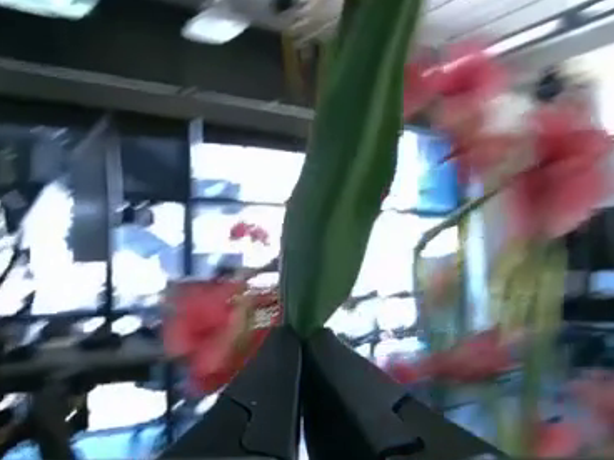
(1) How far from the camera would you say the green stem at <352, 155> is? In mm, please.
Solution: About 112 millimeters.
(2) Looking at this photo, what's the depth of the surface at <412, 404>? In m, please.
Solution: About 0.073 meters.
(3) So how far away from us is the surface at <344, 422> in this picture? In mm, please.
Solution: About 71 millimeters.
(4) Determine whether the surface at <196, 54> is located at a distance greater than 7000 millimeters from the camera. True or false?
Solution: False.
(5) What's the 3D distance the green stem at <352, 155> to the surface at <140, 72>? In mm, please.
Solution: About 3576 millimeters.
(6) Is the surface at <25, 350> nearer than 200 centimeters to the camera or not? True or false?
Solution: True.
